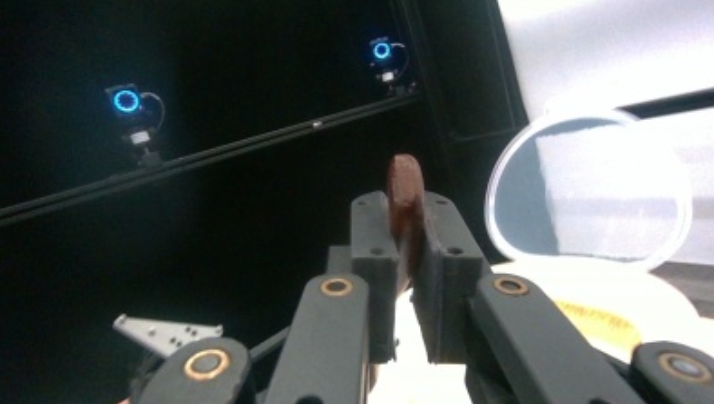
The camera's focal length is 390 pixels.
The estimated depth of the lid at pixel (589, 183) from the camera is 0.30m.
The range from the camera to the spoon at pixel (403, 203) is 0.09m.
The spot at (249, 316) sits 1.25m from the camera.
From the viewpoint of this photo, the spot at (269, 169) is 1.26m away.
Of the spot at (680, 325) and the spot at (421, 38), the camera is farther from the spot at (421, 38).
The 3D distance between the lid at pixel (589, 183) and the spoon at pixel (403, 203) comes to 0.27m.
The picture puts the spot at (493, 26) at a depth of 1.39m.
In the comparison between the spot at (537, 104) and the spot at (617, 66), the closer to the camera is the spot at (617, 66).
